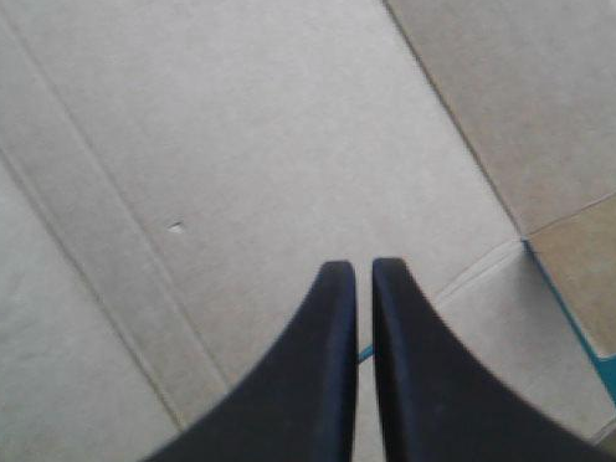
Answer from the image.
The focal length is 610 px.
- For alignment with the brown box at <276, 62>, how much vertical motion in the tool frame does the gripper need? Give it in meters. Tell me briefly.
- Should be 0.008 m up.
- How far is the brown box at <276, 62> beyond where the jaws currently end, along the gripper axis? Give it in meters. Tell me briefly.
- Estimated 0.173 m.
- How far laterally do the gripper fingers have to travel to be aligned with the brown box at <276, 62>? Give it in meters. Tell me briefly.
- That's 0.037 m left.
